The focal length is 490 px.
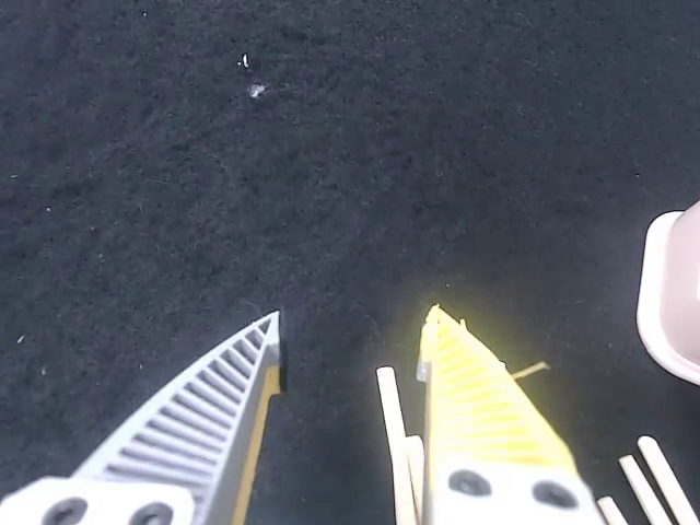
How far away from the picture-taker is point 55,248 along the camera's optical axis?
0.587 feet

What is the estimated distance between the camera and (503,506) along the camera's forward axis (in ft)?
0.236

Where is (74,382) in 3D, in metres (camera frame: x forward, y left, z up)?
(0.161, 0.089, -0.039)

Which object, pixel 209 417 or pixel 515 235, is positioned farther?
pixel 515 235

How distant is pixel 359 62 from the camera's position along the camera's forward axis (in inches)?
9.21

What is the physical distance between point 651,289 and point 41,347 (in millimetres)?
224

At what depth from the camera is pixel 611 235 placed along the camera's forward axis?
0.693 feet

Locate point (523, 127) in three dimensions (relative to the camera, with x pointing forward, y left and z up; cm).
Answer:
(23.0, -8.1, 6.3)

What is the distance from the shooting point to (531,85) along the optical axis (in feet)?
0.792

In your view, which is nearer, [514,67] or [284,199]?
[284,199]

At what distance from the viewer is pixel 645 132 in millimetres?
237

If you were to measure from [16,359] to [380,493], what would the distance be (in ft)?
0.413

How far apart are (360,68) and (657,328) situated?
0.167 metres

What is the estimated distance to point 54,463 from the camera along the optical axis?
15.0 cm

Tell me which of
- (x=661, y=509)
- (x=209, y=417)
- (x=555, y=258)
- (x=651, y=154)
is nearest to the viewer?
(x=209, y=417)

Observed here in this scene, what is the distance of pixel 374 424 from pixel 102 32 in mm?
205

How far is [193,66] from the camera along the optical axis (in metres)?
0.220

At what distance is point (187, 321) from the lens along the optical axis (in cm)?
17.4

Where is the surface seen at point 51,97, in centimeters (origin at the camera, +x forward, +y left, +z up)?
(20.4, 12.3, 6.8)

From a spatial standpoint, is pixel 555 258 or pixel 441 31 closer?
pixel 555 258

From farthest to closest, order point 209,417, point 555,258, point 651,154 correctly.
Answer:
point 651,154 > point 555,258 > point 209,417

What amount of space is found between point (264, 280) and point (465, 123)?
0.119 m

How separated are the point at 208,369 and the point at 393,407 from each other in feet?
0.279
